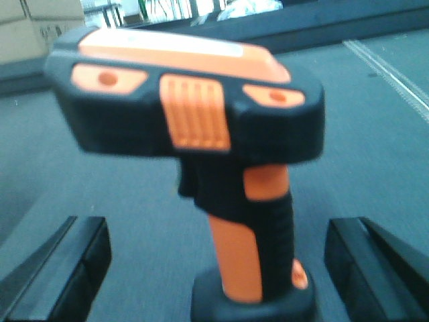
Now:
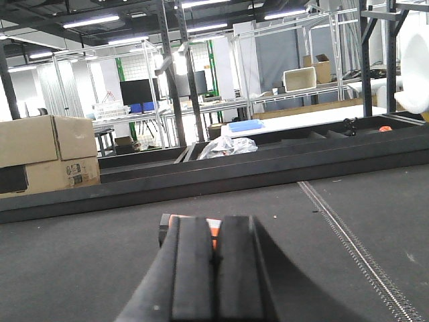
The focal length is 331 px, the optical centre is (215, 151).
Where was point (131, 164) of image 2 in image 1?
hidden
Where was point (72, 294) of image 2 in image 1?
[34, 182]
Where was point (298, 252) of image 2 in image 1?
[350, 129]
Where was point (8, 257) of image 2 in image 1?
out of view
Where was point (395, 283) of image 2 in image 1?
out of view
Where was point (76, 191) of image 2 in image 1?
hidden
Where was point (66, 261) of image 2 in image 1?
[37, 141]
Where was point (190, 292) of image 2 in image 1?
moved
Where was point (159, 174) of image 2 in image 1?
hidden
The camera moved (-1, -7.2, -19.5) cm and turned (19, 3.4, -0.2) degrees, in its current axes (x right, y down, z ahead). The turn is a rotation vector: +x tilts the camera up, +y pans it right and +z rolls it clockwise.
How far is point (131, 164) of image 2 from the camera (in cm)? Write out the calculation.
In image 1: hidden, so can't triangulate
Estimated depth ≈ 182.6 cm
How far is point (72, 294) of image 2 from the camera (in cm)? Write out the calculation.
In image 1: (34, 182)
Lens distortion: small
With the camera's turn undone = (34, 182) rotated by (-19, -3.4, 0.2) degrees = (-12, 304)
Shift in x = -12 - 72 = -84 px
Pixels from centre = -12 - 215 = -227 px
Depth = (focal length × move right - pixels from centre × move ahead) / shift = (331 × (-1) - (-227) × (-19.5)) / (-84) = (-331 - 4426.5) / (-84) = -4757.5 / (-84) = 56.6 cm
